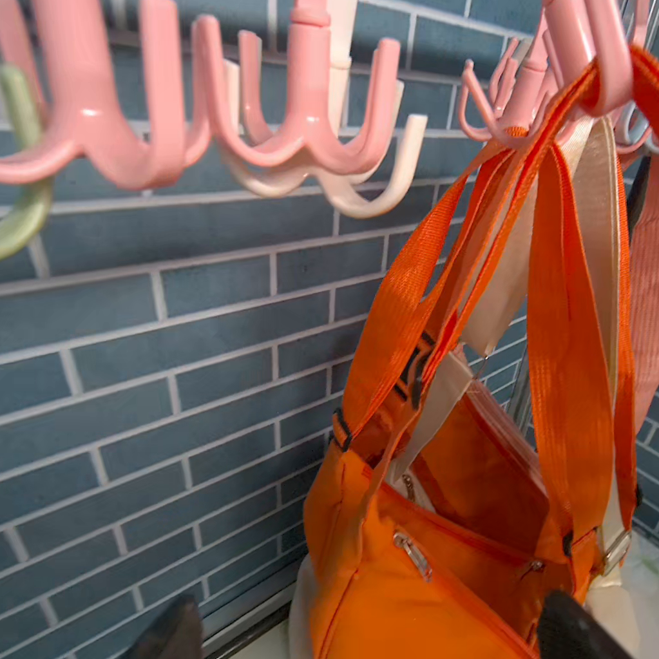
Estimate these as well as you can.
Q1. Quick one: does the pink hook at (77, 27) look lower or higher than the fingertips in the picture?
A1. Higher.

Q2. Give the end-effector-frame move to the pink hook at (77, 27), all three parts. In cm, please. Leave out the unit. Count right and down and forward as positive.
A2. [-6.0, -10.4, +4.6]

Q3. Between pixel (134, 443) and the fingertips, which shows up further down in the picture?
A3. The fingertips.

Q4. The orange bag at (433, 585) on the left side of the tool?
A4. No.

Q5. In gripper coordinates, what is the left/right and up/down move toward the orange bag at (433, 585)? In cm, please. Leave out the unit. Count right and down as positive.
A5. [+4.5, +18.8]

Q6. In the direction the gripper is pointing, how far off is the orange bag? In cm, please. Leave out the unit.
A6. 14.1

